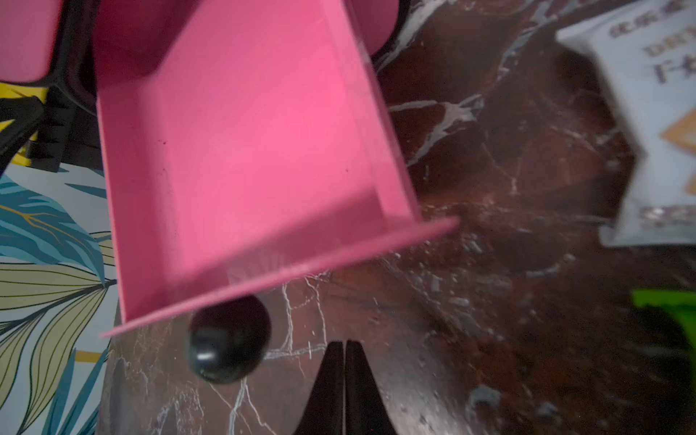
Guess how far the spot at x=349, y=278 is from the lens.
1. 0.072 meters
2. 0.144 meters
2.
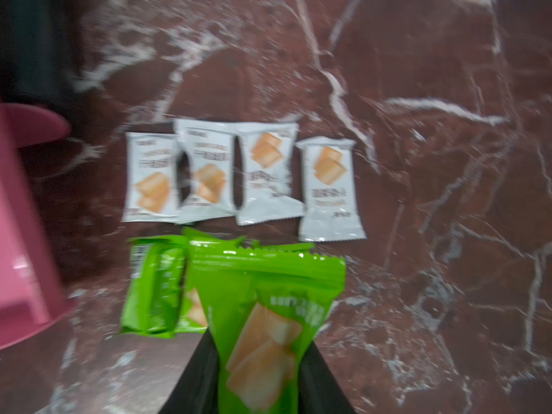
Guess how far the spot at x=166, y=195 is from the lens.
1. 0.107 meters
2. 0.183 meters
2.
